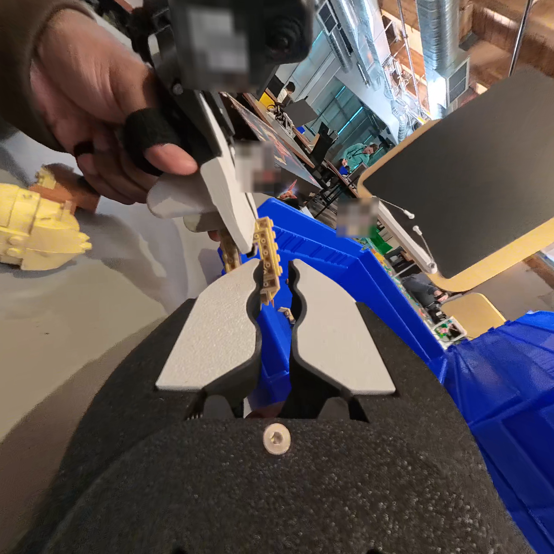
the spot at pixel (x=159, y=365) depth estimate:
6.8 cm.
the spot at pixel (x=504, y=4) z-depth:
247.0 cm.
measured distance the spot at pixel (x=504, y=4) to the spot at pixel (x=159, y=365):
450.6 cm.
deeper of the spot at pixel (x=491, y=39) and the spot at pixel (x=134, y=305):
The spot at pixel (x=491, y=39).
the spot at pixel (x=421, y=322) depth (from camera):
36.7 cm.
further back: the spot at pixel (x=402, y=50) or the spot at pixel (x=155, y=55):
The spot at pixel (x=402, y=50).
